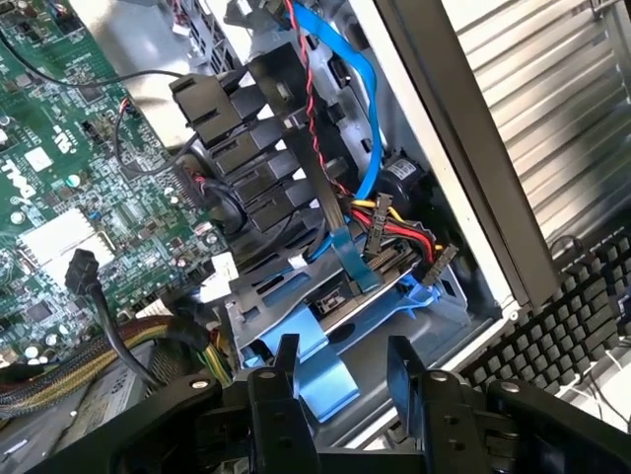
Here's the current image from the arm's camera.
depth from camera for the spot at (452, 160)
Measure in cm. 18.6 centimeters
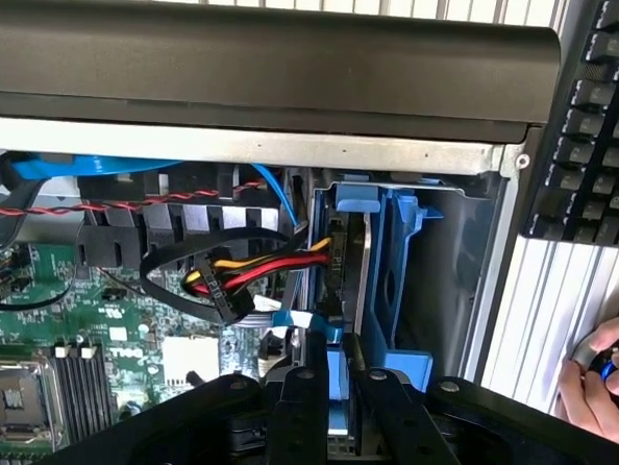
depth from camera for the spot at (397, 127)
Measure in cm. 13.5 centimeters
